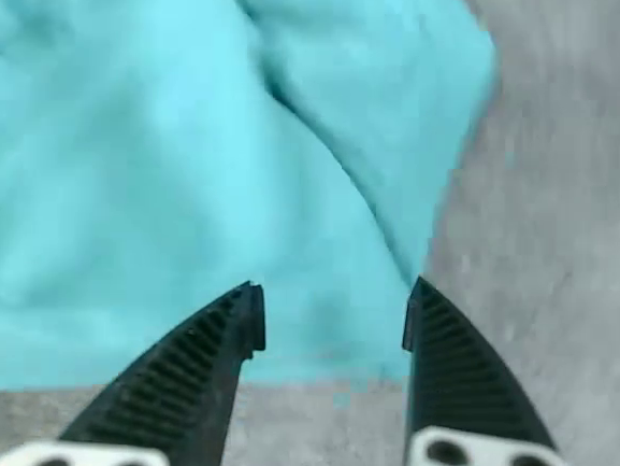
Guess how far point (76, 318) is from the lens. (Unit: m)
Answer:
0.20 m.
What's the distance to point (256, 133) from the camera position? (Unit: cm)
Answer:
17 cm.
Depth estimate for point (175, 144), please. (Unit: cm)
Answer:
17 cm.
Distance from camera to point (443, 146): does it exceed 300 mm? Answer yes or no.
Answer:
No.
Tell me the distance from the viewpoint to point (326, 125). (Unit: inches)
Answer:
7 in.
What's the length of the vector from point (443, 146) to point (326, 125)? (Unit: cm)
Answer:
4 cm.
